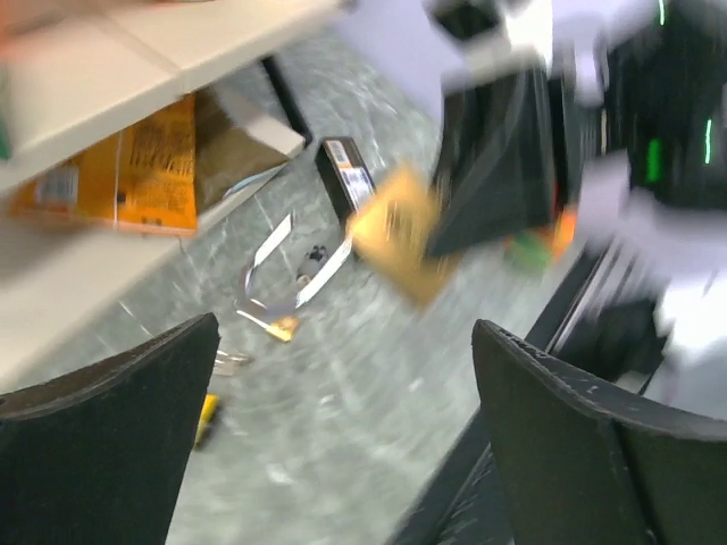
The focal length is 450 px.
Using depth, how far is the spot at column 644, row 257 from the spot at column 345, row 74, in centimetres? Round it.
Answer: approx 60cm
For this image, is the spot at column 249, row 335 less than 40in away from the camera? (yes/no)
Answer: yes
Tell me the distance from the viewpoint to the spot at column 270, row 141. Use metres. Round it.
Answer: 0.58m.
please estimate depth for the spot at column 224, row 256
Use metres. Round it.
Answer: That's 0.52m.
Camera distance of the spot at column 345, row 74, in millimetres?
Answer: 783mm from the camera.
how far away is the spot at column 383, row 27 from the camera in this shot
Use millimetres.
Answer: Roughly 811mm from the viewpoint.
